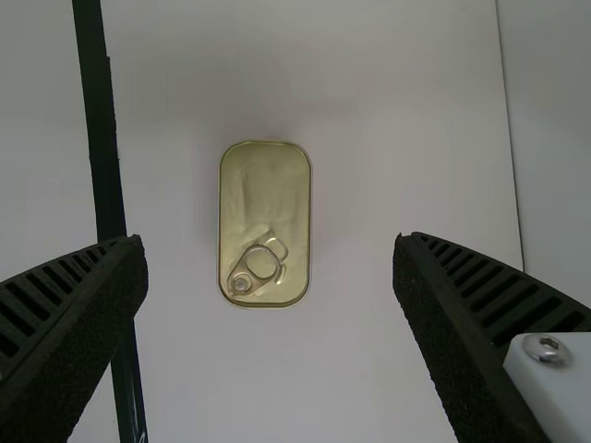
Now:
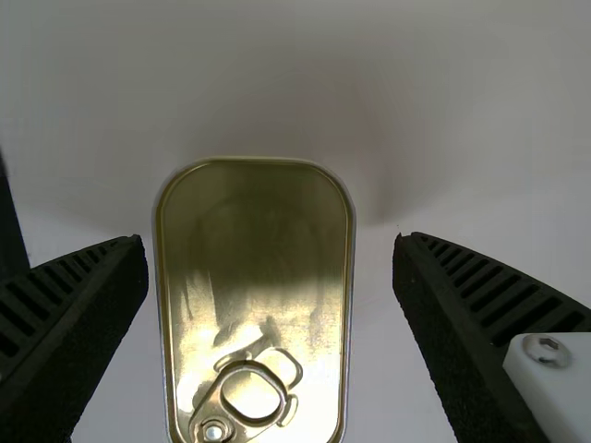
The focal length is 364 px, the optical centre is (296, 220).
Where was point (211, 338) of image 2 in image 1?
[241, 231]
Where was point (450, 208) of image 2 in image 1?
[368, 189]
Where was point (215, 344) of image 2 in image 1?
[243, 235]
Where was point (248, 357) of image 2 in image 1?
[260, 243]
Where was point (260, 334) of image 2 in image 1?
[267, 229]
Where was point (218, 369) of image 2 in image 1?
[244, 248]
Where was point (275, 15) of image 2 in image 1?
[273, 86]
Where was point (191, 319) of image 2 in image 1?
[232, 221]
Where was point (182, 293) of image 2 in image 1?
[228, 206]
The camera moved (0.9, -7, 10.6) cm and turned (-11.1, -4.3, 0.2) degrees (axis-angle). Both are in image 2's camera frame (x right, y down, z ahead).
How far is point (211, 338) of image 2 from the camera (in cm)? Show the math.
In image 1: (241, 231)
Lens distortion: small
Corrected for the turn = (241, 231) rotated by (11.1, 4.3, -0.2) degrees = (268, 160)
Parallax in y = 160 − 338 = -178 px
Pixels from centre = 160 − 220 = -60 px
Depth = (focal length × move down − pixels from centre × move ahead) / parallax = (364 × (-7) − (-60) × 10.6) / (-178) = (-2548 − (-636)) / (-178) = -1912 / (-178) = 10.7 cm
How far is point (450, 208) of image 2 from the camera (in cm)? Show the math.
In image 1: (368, 189)
Lens distortion: small
Corrected for the turn = (368, 189) rotated by (11.1, 4.3, -0.2) degrees = (400, 114)
Parallax in y = 114 − 208 = -94 px
Pixels from centre = 114 − 220 = -106 px
Depth = (focal length × move down − pixels from centre × move ahead) / parallax = (364 × (-7) − (-106) × 10.6) / (-94) = (-2548 − (-1123.6)) / (-94) = -1424.4 / (-94) = 15.2 cm
